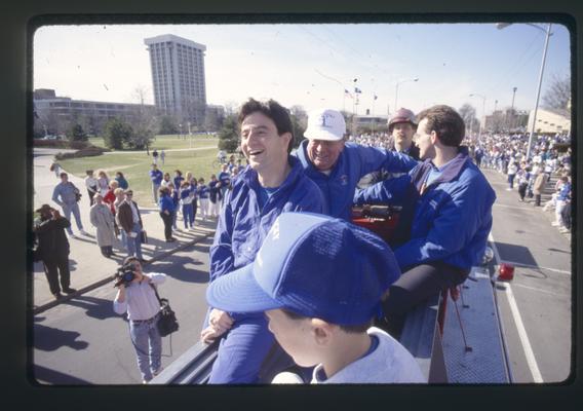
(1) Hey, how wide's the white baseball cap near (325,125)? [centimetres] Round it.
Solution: 19
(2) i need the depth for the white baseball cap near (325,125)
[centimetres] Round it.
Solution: 185
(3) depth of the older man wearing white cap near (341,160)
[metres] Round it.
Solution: 1.98
